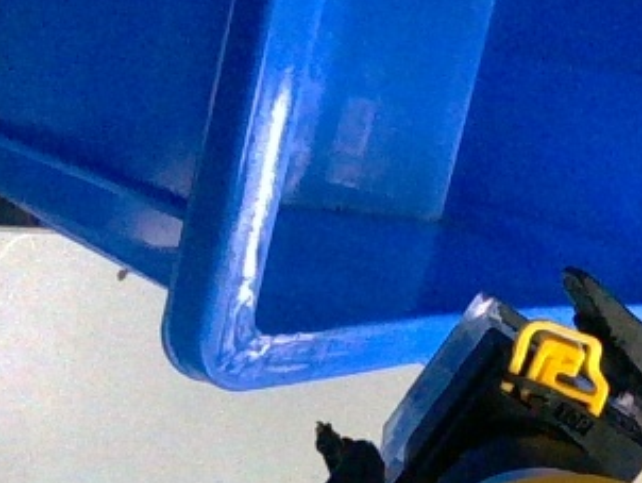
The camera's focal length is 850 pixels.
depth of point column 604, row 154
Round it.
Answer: 51 cm.
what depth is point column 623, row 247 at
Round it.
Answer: 49 cm.
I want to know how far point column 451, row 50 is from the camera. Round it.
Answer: 54 cm.
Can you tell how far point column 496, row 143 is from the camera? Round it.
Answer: 55 cm.
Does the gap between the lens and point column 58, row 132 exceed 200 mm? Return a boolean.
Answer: True
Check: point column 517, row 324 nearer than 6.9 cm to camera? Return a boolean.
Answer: False
